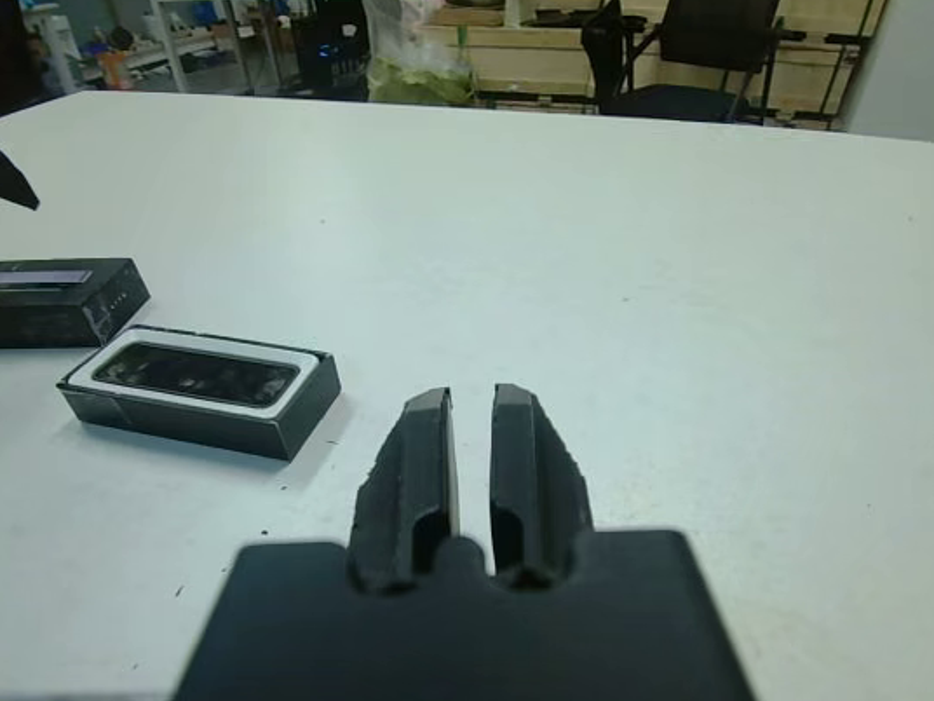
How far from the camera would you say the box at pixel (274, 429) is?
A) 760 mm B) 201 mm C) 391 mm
B

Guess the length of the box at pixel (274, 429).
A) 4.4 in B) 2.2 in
A

